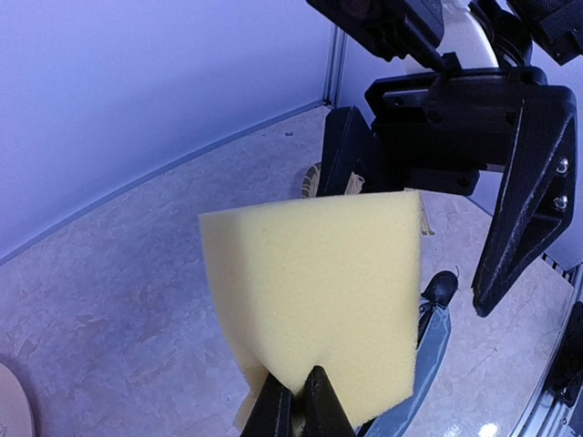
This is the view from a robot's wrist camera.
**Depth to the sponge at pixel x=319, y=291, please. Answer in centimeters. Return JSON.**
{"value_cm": 8.5}

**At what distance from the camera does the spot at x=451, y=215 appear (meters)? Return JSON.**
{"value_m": 0.539}

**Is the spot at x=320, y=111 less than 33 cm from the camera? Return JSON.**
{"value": false}

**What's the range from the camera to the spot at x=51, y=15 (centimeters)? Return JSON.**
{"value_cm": 29.7}

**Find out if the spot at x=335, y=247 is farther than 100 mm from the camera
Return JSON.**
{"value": false}

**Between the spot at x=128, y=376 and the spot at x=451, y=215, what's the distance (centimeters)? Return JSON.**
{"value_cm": 57.1}

